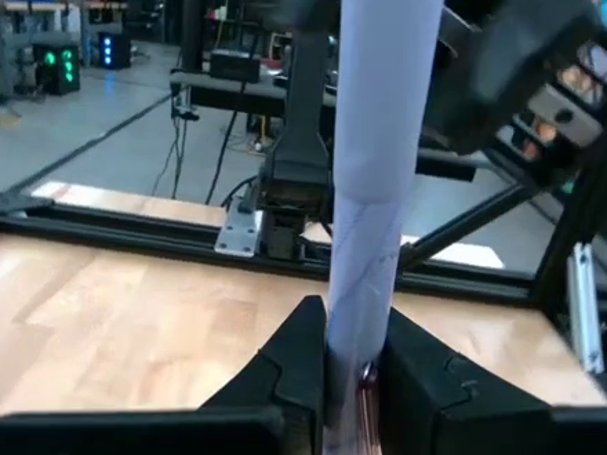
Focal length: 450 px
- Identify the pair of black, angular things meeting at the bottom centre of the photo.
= They are the fingers of the gripper.
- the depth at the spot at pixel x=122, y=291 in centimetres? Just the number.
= 49.3
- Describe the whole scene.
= A black gripper holds a pale, slender cylindrical object upright above a light tabletop. Behind it are dark metal frame bars and blurry black robotic equipment. Farther back is a grey floor with cables and boxes showing green and blue lights.
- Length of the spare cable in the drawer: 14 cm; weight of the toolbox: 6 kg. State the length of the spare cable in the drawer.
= 14 cm
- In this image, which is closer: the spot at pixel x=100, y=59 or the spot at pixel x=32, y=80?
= spot at pixel x=32, y=80
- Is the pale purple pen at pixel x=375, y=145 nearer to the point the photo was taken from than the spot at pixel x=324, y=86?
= Yep
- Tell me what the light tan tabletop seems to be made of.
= Wood
